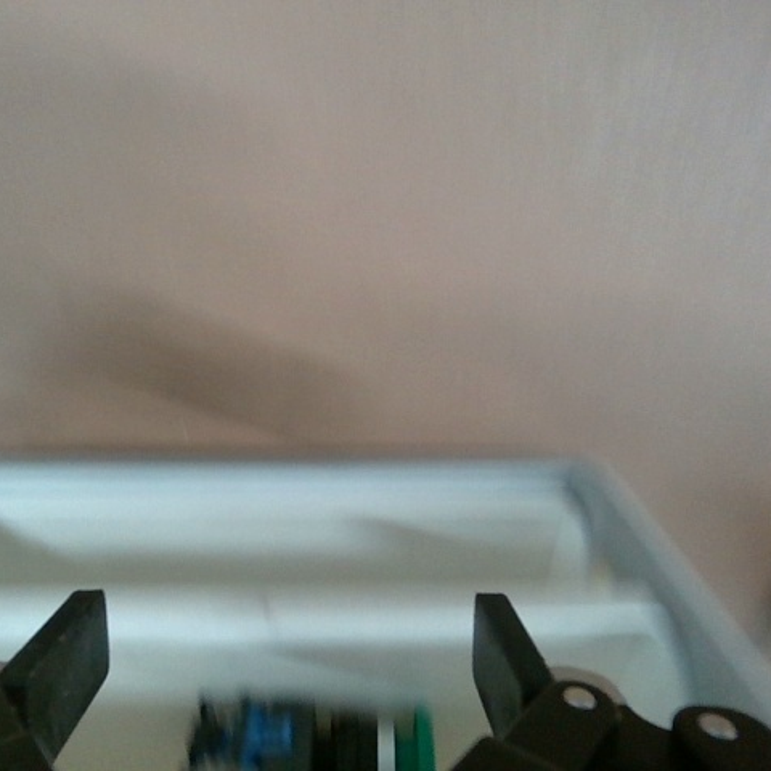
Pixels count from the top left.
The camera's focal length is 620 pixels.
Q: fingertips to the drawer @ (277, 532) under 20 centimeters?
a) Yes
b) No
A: a
